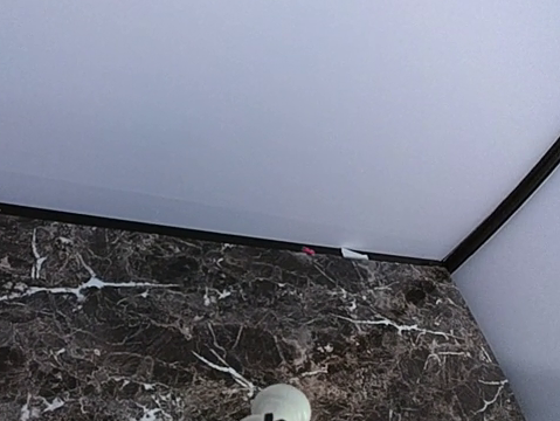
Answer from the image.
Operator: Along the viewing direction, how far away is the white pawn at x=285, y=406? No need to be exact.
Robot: Roughly 11cm.
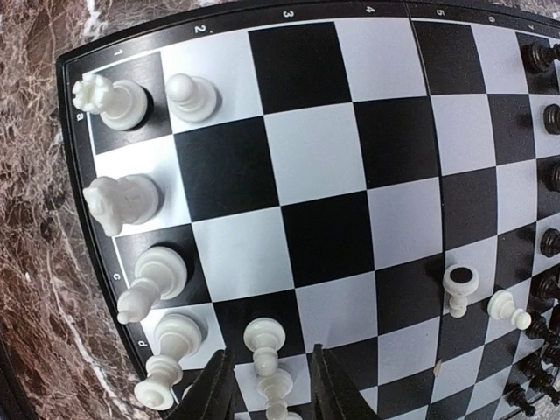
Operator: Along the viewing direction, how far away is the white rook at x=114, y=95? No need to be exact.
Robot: Roughly 7cm.
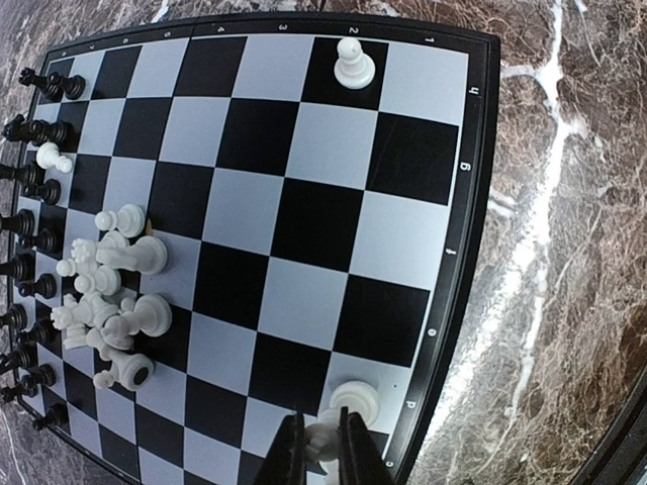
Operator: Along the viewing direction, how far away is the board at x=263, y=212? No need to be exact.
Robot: Roughly 14cm.
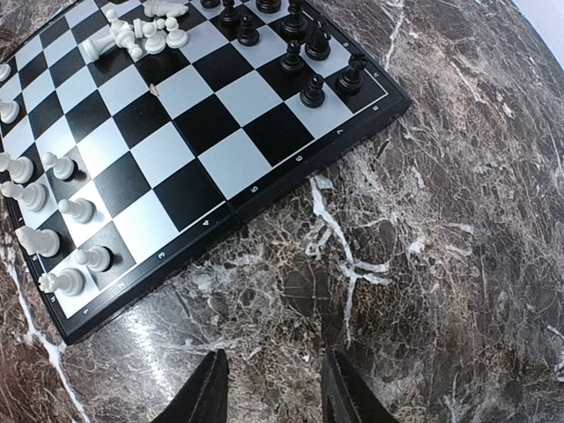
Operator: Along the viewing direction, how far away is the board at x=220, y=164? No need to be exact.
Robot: Roughly 17cm.
